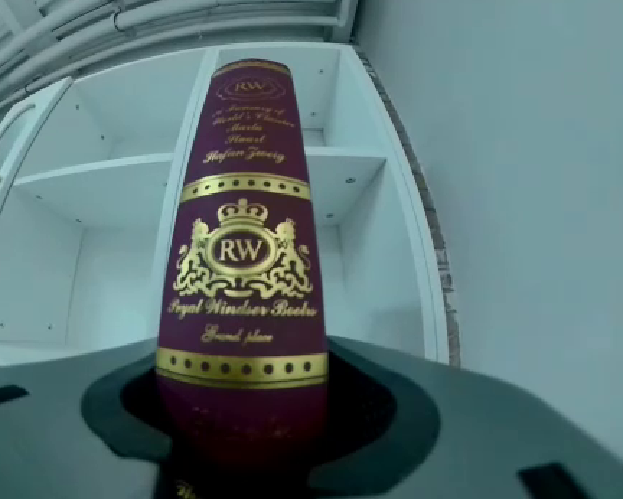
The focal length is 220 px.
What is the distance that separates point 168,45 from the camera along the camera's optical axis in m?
0.705

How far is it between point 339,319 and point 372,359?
1.266 ft

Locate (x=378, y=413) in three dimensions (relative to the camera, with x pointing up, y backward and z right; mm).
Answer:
(-53, -64, 24)

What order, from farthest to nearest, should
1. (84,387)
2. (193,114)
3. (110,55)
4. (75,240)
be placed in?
(110,55) > (75,240) > (193,114) > (84,387)

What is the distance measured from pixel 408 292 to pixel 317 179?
193mm

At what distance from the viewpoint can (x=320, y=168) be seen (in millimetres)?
286

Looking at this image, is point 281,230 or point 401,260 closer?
point 281,230

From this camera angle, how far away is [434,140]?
597 millimetres

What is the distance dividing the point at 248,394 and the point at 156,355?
1.47 inches

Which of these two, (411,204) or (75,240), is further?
(75,240)

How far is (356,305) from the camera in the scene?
405 mm

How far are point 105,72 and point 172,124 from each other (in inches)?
8.81

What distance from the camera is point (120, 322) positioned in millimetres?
355

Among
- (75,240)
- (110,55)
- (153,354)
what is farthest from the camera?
(110,55)

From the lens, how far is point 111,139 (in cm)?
43.6

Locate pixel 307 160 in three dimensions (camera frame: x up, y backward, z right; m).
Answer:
(0.114, -0.269, -0.002)

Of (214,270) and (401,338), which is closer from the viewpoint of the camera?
(214,270)

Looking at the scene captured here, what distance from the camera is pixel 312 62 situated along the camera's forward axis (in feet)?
1.237

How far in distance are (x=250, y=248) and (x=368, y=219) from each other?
12.02 inches

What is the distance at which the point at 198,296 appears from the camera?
6.0 centimetres

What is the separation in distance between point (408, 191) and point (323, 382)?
0.255 metres

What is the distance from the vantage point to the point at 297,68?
1.267 ft

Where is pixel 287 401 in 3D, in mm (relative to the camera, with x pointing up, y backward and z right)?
(-48, -62, -6)
